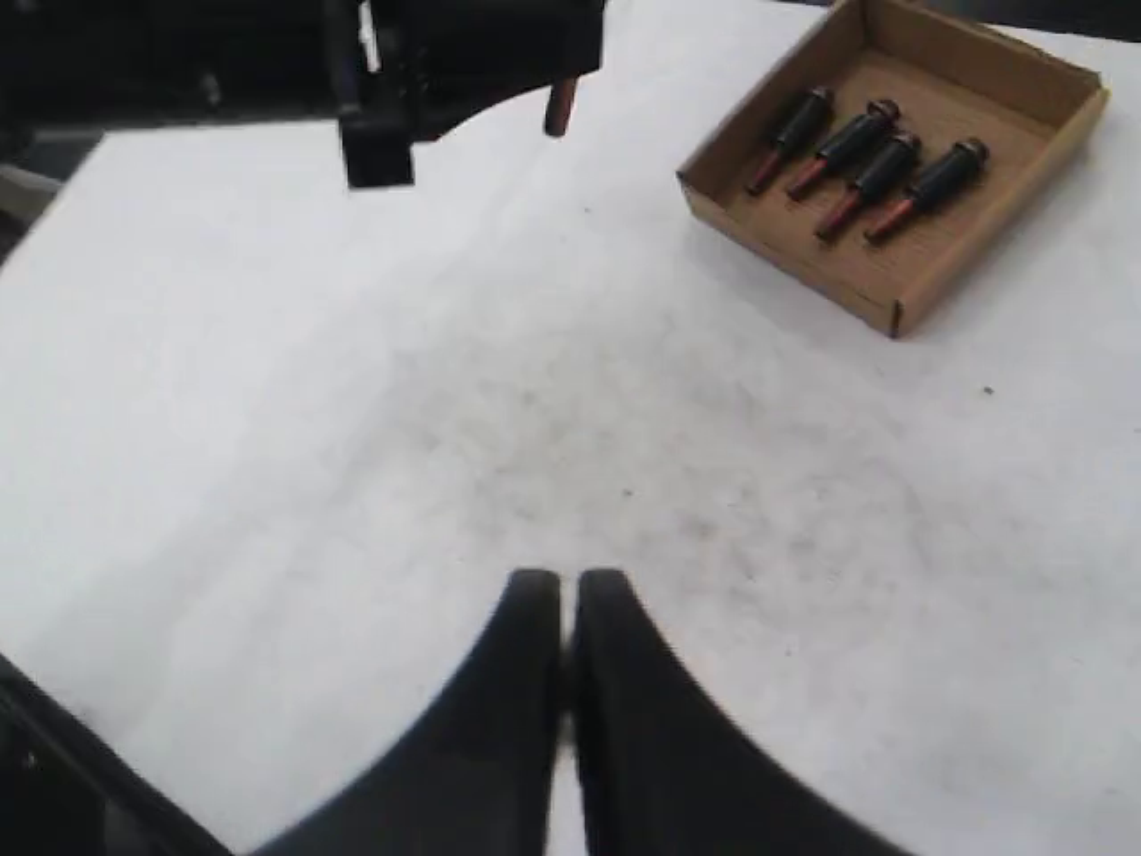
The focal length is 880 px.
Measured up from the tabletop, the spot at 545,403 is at 0.0 centimetres.
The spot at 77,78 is 29.3 centimetres above the tabletop.
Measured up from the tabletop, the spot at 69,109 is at 28.8 centimetres.
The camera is 43.0 centimetres above the tabletop.
